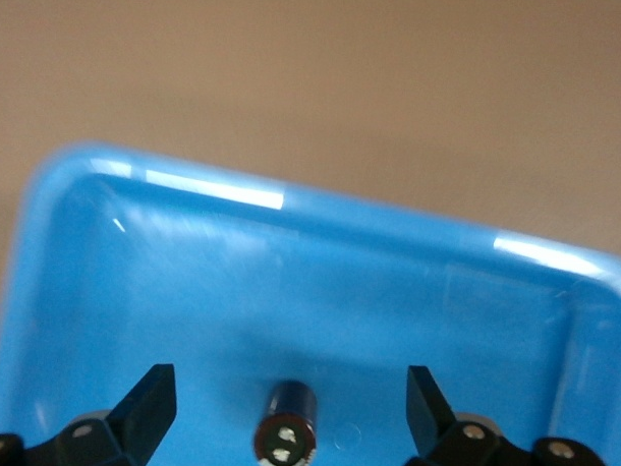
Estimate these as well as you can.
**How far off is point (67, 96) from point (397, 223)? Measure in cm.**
19.8

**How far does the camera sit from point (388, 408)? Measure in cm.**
21.8

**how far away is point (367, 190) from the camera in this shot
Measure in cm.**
21.7

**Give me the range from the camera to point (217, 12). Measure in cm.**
22.1

